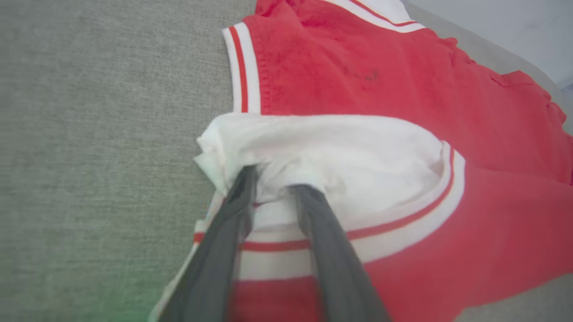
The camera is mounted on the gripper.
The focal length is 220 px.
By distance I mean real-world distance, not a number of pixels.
[INFO] the spot at pixel (139, 184) / the spot at pixel (255, 53) distance: 9.4 cm
[INFO] depth excess of the spot at pixel (400, 151) over the spot at pixel (139, 184): 3.5 cm
[INFO] distance camera to the spot at pixel (237, 165): 10.0 cm
[INFO] estimated depth of the spot at pixel (255, 53): 13.1 cm
[INFO] the spot at pixel (96, 234) distance from viewpoint: 8.0 cm
